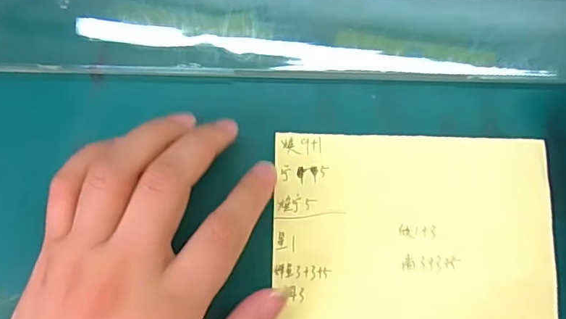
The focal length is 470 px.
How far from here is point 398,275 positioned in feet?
0.845

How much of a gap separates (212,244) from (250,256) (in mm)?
50

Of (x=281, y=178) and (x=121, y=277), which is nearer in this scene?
(x=121, y=277)

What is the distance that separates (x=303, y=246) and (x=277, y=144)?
0.055m

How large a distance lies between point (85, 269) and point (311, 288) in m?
0.113

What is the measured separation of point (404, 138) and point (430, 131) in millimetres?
19

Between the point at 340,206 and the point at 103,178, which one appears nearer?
the point at 103,178

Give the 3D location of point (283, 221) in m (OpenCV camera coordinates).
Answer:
(0.000, 0.032, 0.255)

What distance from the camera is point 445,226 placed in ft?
0.859

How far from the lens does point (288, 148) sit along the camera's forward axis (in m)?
0.257

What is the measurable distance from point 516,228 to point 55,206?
0.766ft

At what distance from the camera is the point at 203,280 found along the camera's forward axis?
0.655ft

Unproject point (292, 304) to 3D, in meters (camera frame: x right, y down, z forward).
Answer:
(0.004, 0.072, 0.252)

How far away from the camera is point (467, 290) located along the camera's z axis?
0.261 m

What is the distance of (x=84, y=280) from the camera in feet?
0.646

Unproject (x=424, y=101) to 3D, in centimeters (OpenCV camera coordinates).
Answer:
(8.0, -3.4, 26.7)

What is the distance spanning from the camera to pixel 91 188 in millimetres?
196

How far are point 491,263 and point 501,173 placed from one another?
0.159 feet

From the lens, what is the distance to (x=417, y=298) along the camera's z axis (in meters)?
0.257

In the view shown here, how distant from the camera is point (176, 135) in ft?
0.714
